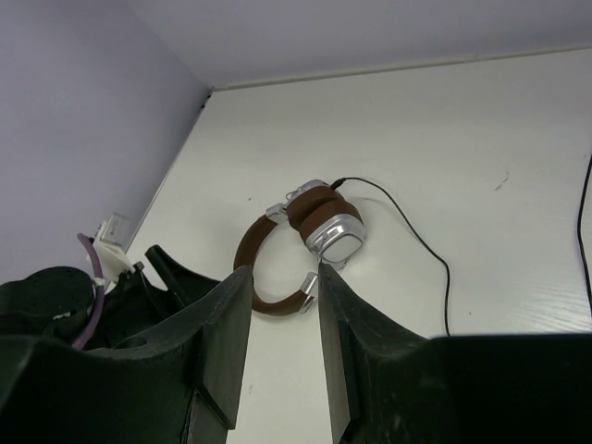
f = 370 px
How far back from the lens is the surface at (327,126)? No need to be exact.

23 in.

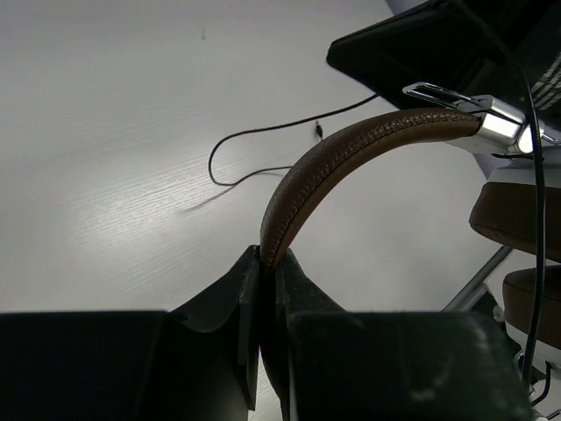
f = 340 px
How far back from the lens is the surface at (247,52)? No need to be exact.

19 in.

